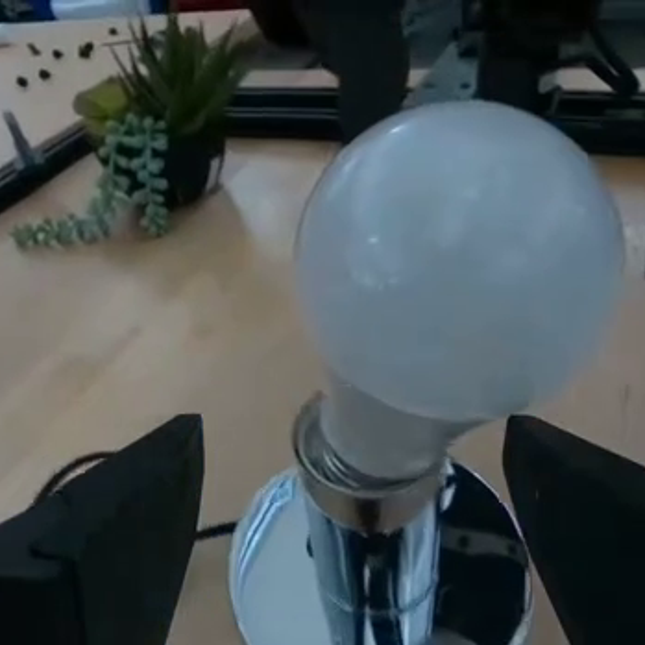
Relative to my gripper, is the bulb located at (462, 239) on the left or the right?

Right

